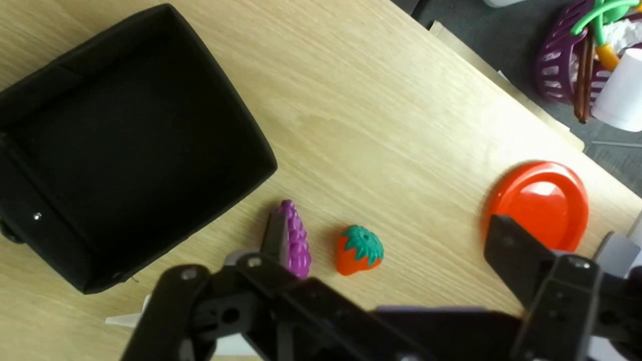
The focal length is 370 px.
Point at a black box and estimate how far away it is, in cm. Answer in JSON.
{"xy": [115, 141], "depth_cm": 29.6}
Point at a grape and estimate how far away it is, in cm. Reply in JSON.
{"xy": [300, 251], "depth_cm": 31.7}
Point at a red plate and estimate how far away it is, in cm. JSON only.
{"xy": [544, 205], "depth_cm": 42.2}
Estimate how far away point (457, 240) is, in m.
0.401
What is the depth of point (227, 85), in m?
0.252
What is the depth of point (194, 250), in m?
0.331
